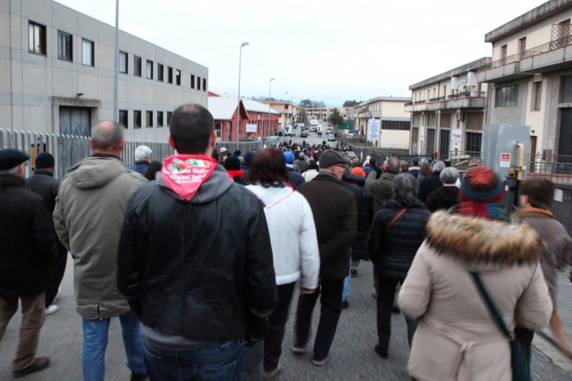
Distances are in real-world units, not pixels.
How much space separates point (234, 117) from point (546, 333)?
5388 cm

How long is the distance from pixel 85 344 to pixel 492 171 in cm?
295

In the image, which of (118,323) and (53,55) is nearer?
(118,323)

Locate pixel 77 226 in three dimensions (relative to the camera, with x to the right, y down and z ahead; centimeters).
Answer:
(-144, 25, 339)

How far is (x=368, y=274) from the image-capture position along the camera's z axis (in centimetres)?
814

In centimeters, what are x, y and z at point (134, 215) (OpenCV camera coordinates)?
(-69, 11, 222)

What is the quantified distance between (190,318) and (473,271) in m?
1.39

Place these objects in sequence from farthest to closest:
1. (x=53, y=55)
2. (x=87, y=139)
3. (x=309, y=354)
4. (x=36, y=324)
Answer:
(x=53, y=55) → (x=87, y=139) → (x=309, y=354) → (x=36, y=324)

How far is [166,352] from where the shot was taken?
223cm

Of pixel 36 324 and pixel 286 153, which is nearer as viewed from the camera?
pixel 36 324

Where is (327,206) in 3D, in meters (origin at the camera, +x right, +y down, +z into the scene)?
(0.37, 0.15, 4.41)

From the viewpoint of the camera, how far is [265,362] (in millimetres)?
4238

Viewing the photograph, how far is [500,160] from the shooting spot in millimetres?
10234

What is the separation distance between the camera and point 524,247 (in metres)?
2.38

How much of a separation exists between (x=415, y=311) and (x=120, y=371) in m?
2.86

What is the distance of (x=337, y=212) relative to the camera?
14.4 feet

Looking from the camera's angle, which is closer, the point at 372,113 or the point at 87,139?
the point at 87,139

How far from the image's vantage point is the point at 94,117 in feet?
89.6

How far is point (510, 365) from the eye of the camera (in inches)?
102

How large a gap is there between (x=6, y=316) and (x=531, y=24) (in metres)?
32.4

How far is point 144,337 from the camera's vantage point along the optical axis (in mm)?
2309

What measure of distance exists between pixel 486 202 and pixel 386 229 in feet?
6.73

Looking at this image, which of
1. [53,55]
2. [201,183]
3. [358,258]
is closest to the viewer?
[201,183]
